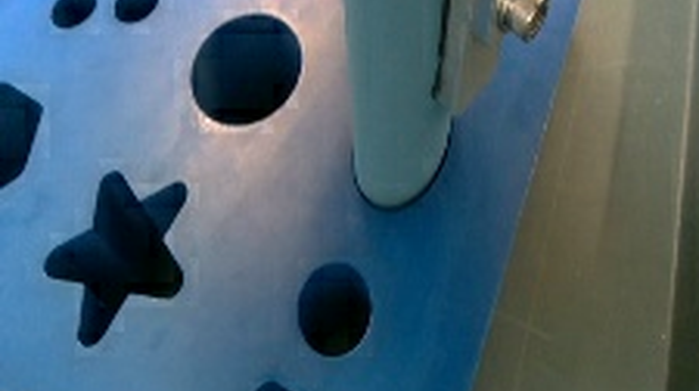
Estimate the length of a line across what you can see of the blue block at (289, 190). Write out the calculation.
Real size ~ 17.1 cm
Edge pixels: (41, 119), (507, 252)
Apparent size = sqrt((507 - 41)**2 + (252 - 119)**2) = 485 px
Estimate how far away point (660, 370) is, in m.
0.188
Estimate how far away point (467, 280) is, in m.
0.152
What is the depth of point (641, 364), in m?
0.189
